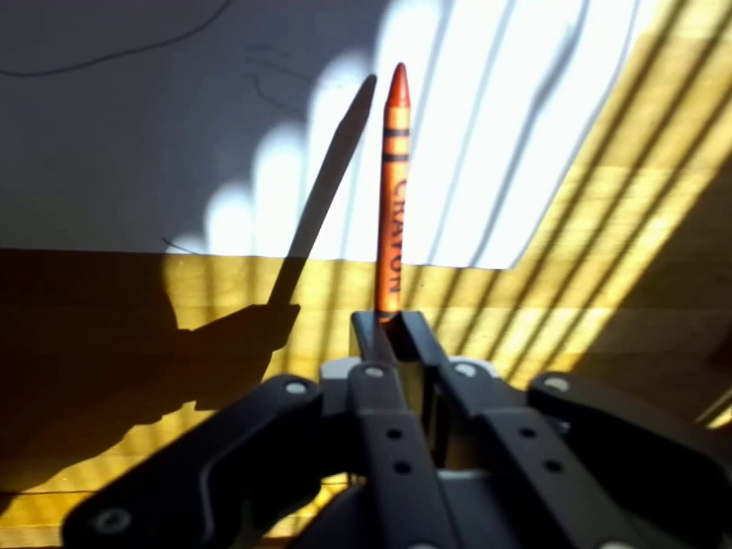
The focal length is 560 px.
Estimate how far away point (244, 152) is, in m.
0.166
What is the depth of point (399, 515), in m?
0.076
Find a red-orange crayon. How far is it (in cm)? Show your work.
Pixel: (397, 104)
Opposite edges: (386, 320), (400, 62)
Span in pixels = √((400 - 386)² + (320 - 62)²) = 258 px
Real span ≈ 7.0 cm
Depth = focal length · real span / span in pixels = 560 · 7.0 / 258 = 15.2 cm
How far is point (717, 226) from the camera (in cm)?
20.2
